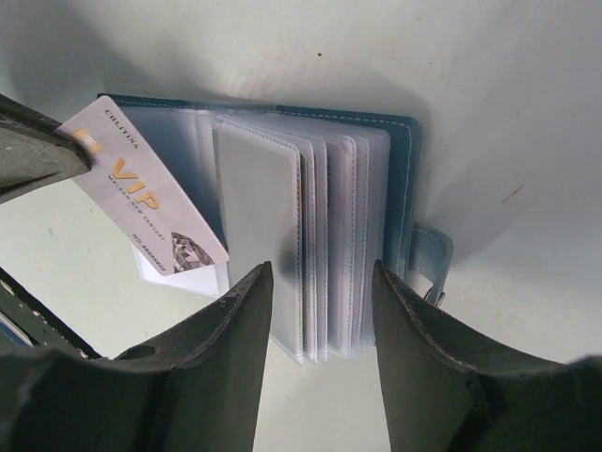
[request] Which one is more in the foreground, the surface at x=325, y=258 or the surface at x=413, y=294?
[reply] surface at x=413, y=294
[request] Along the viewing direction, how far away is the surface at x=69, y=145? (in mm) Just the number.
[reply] 178
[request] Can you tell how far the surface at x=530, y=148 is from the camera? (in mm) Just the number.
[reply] 127
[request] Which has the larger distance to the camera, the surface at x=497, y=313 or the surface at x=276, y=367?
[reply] surface at x=276, y=367
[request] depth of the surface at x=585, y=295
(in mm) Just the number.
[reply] 137
